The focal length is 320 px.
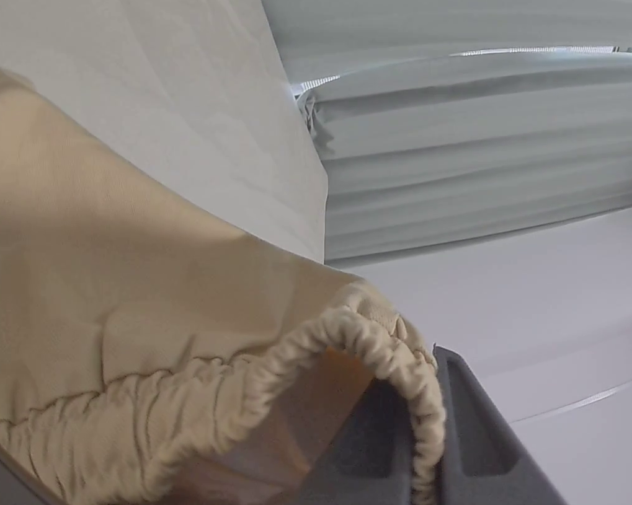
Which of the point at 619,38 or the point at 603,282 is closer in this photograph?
the point at 619,38

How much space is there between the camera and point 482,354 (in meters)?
1.757

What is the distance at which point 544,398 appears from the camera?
1.922 m

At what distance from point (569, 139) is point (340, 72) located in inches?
48.17

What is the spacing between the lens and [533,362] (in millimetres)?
1988

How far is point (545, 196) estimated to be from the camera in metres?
1.613

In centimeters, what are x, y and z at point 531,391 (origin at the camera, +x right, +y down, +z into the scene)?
(148.6, 111.7, 197.4)

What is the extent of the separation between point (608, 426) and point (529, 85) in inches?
98.65

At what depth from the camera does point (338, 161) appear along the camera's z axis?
156.6 cm

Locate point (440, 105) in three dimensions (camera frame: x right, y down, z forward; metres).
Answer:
(0.494, -0.606, 1.168)

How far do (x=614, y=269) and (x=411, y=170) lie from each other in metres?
1.607

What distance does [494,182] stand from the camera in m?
1.544

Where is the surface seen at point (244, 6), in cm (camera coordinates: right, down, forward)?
(-25.2, -67.6, 77.6)

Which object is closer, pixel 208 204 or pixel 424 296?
pixel 208 204

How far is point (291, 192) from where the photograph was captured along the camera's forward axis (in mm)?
1092

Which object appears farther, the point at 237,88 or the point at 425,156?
the point at 425,156

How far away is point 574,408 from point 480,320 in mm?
1137

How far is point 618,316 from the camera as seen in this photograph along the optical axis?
1.468 meters

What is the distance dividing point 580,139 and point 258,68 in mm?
1583

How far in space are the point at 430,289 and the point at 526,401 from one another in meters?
1.162

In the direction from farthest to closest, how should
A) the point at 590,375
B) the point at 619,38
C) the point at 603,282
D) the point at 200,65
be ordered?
the point at 590,375
the point at 603,282
the point at 619,38
the point at 200,65

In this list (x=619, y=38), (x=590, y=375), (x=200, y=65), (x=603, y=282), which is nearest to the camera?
(x=200, y=65)

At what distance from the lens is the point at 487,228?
189.3cm
